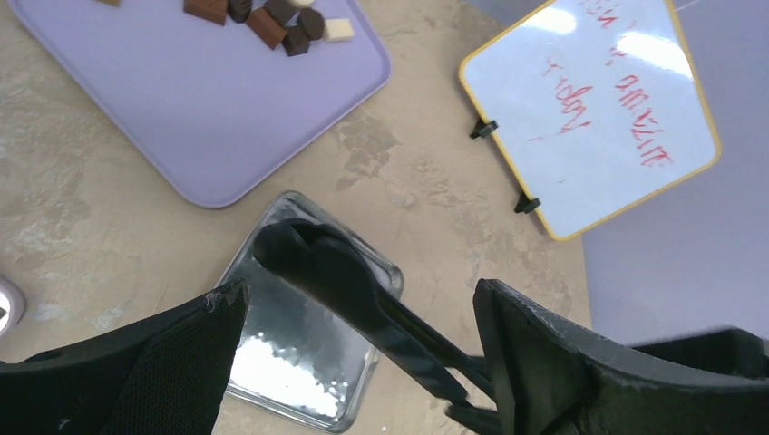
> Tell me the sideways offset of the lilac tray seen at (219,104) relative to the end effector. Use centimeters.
14.9 cm to the left.
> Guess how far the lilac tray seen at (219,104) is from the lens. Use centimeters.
35.8 cm.
